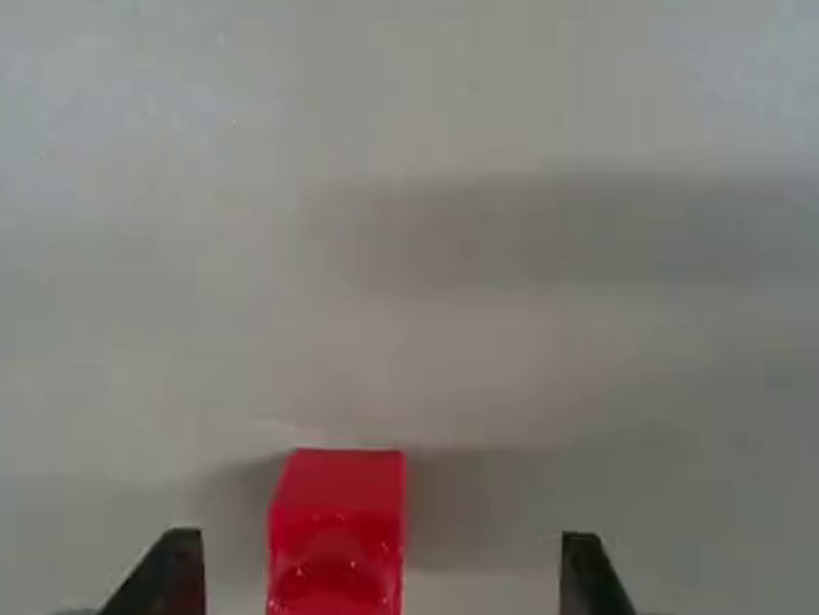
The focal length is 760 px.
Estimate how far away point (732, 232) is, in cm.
19.3
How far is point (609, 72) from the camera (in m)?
0.184
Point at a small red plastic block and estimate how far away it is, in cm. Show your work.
Position in the image: (337, 508)
Opposite edges: (271, 559), (403, 559)
Apparent size = 403 − 271 = 132 px
True size ≈ 2.9 cm
Distance = focal length × true size / apparent size = 760 × 2.9 / 132 = 16.7 cm
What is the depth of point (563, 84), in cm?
18.4
